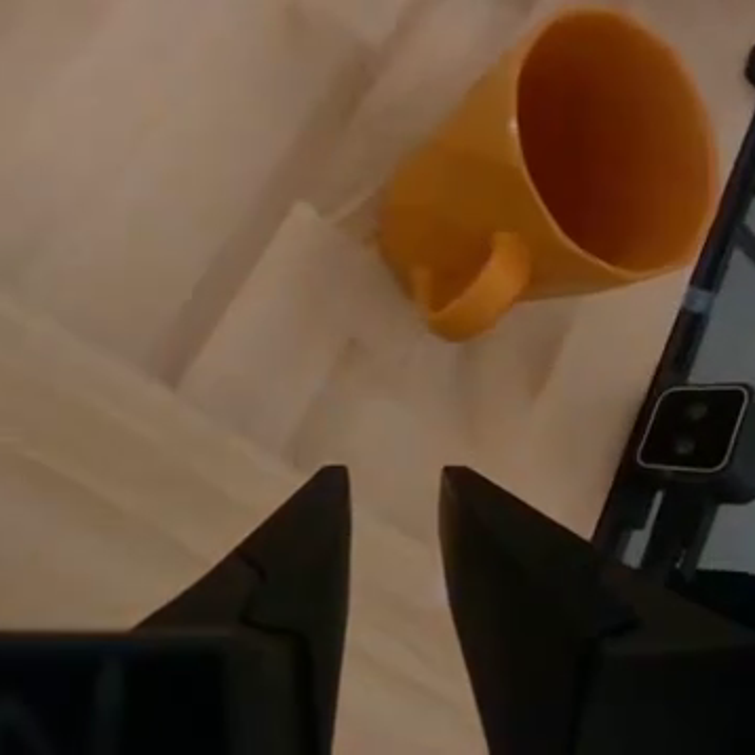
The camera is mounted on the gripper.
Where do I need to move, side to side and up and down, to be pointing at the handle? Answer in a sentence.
Before approaching the handle, the arm must first move 3.5 centimetres right and 0.6 centimetres up.
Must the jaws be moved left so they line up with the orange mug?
No
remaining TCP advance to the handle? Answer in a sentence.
The forward offset of the handle from the gripper's fingertips along the approach axis is 11.1 centimetres.
